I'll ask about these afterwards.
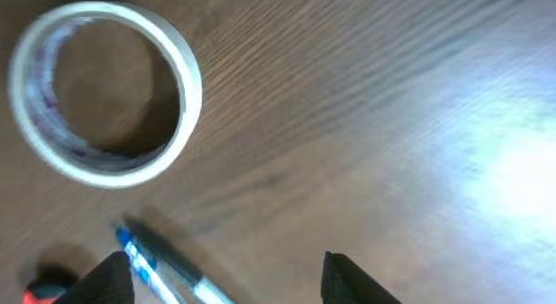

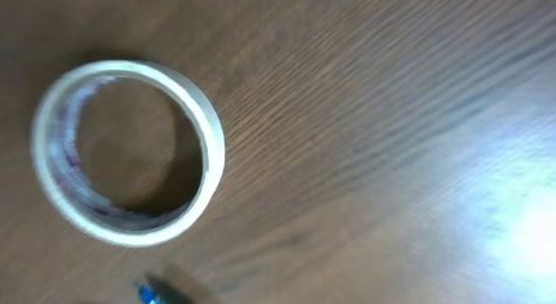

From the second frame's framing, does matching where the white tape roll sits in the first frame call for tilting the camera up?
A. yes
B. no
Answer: B
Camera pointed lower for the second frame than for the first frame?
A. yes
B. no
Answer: B
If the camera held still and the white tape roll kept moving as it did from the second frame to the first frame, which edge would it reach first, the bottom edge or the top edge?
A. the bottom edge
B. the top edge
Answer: B
